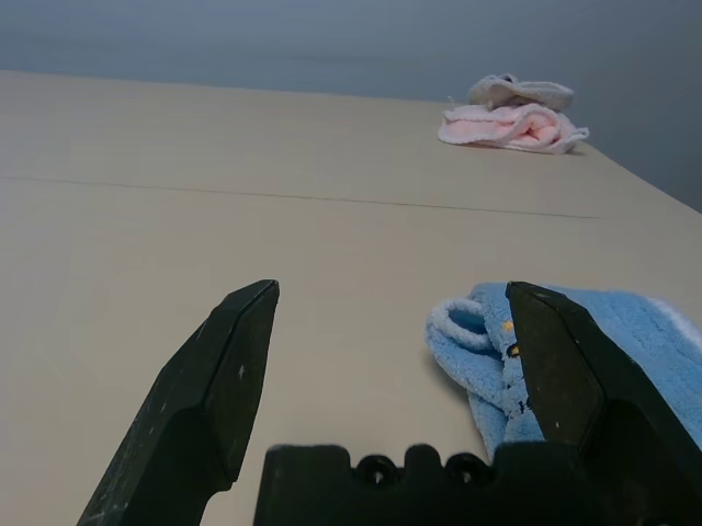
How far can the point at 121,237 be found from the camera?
1.087 ft

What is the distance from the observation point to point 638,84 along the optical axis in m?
0.915

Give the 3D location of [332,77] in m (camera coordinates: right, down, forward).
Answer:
(-0.027, -0.375, 0.870)

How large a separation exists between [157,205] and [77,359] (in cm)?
19.9

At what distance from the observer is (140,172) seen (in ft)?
1.484

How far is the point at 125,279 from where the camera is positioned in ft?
0.931

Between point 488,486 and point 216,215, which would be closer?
point 488,486

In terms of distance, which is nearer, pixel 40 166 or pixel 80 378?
pixel 80 378

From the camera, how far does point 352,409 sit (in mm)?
209

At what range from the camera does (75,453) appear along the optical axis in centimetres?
17.4

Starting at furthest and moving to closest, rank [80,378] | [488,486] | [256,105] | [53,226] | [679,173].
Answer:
1. [679,173]
2. [256,105]
3. [53,226]
4. [80,378]
5. [488,486]

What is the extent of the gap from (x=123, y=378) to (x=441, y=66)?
854 mm

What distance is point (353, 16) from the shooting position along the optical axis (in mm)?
810

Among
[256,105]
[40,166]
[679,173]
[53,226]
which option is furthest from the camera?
[679,173]

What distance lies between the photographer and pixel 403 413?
0.209 meters

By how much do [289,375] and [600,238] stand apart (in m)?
0.333

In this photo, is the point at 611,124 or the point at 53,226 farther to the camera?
the point at 611,124

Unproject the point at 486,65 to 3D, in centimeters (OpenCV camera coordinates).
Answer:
(28.5, -40.1, 87.0)

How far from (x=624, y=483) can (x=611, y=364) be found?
0.066 ft

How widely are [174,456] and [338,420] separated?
141 millimetres

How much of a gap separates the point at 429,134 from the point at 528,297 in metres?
0.630

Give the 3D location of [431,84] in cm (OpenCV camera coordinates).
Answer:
(17.7, -36.7, 88.7)

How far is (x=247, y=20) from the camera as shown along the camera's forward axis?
806mm
